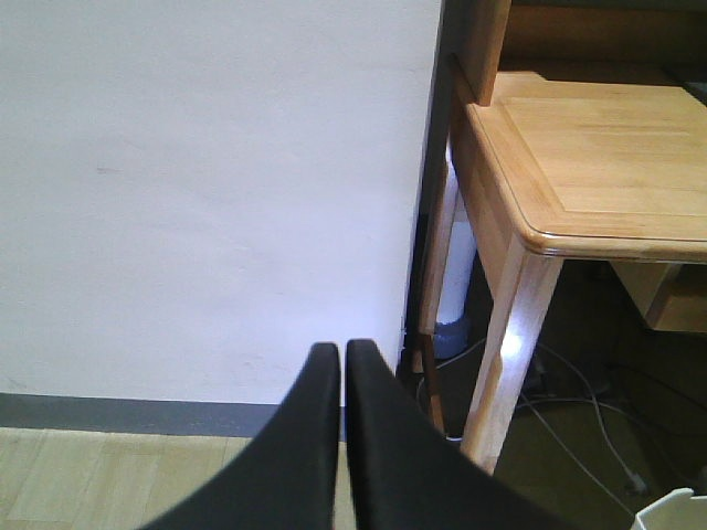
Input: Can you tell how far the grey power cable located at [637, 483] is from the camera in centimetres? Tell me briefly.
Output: Approximately 110.2 centimetres.
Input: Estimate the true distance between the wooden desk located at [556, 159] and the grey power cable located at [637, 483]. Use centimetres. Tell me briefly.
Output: Straight line: 84.1 centimetres.
